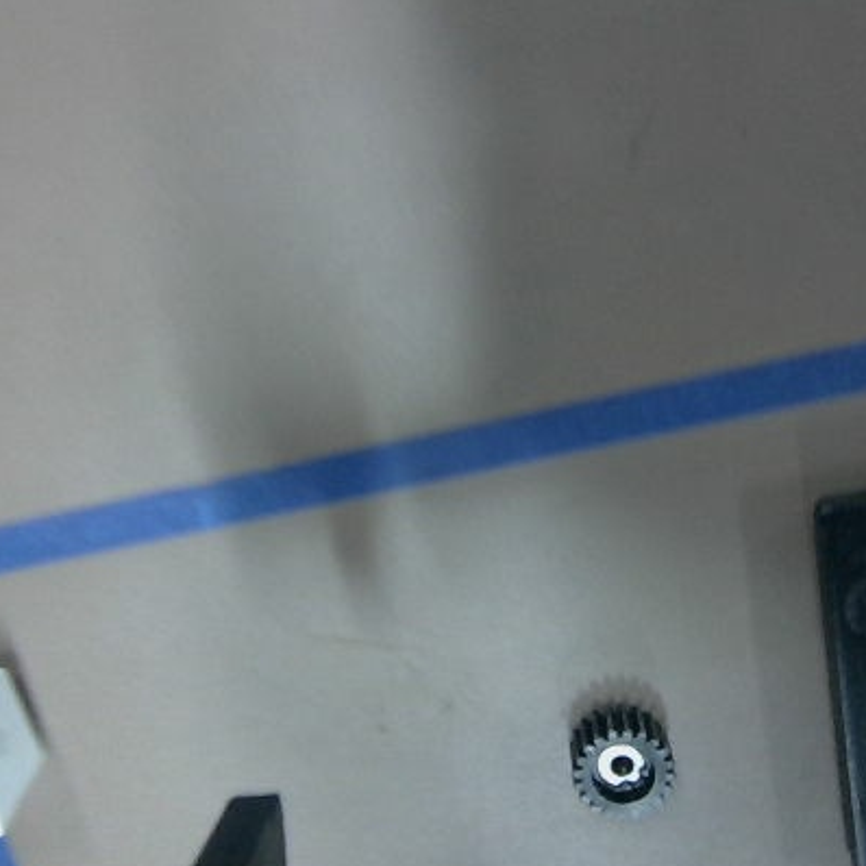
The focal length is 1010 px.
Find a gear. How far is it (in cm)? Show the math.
Position in the image: (621, 751)
Opposite edges: (622, 706), (622, 817)
Size in pixels = 817 - 706 = 111 px
Actual size: about 2.5 cm
Distance from the camera = focal length * actual size / size in pixels = 1010 * 2.5 / 111 = 22.7 cm
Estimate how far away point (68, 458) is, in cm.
21.1
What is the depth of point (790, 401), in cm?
20.5
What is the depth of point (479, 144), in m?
0.195
